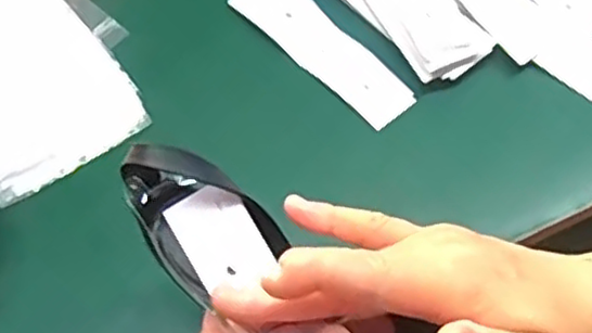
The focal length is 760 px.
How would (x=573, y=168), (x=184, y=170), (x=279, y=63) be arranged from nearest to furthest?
(x=184, y=170)
(x=573, y=168)
(x=279, y=63)

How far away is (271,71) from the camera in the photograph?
0.488 m

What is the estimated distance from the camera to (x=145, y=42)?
508mm

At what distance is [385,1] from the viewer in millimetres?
490

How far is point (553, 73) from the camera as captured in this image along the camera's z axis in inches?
18.55

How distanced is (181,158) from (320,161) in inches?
5.73

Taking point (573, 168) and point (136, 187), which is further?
point (573, 168)

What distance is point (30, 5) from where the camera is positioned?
0.506m

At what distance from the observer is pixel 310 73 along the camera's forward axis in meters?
0.482

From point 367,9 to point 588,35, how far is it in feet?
0.462

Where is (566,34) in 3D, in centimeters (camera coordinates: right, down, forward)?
(17.1, -8.3, 47.6)

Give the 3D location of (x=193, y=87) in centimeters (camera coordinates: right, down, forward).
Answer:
(-6.4, -4.9, 48.9)

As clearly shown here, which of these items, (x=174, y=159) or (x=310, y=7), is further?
(x=310, y=7)

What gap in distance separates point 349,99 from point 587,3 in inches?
6.69

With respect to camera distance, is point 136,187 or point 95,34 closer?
point 136,187

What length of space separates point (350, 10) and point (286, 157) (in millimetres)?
112

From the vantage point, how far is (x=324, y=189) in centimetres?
45.1

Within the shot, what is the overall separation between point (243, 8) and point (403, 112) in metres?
0.130

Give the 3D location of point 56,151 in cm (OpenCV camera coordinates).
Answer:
(-14.2, -0.8, 46.4)

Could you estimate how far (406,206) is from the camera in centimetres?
44.5

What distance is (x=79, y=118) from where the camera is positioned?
473 millimetres

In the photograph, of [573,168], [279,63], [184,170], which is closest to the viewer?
[184,170]

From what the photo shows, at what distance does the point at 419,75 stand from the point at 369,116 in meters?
0.040
